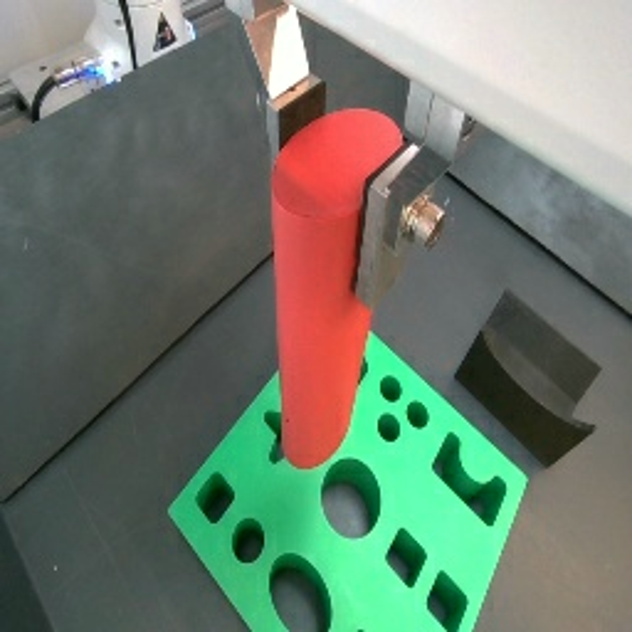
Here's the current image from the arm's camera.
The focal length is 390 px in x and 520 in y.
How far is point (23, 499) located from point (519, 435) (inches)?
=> about 19.9 inches
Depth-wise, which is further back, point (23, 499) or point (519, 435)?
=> point (519, 435)
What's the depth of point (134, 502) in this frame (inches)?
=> about 14.6 inches
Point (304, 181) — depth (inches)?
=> about 5.0 inches
